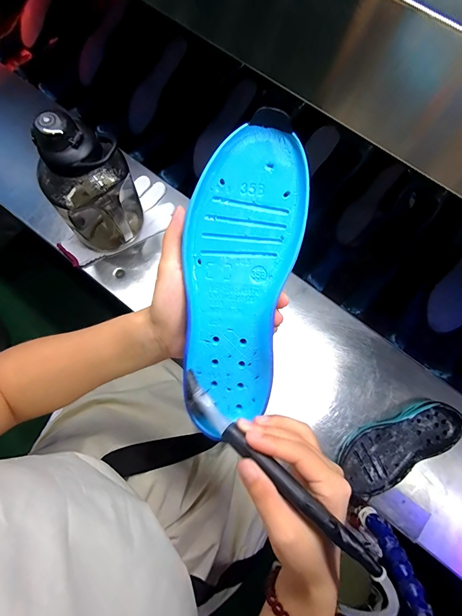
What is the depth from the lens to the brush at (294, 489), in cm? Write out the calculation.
Opposite edges: (184, 385), (381, 575)
Real span parallel to the image plane ≈ 19.3 cm
Span in the image = √((381 - 184)² + (575 - 385)²) = 274 px
Focal length ≈ 320 px
Depth = focal length × real span / span in the image = 320 × 19.3 / 274 = 22.5 cm
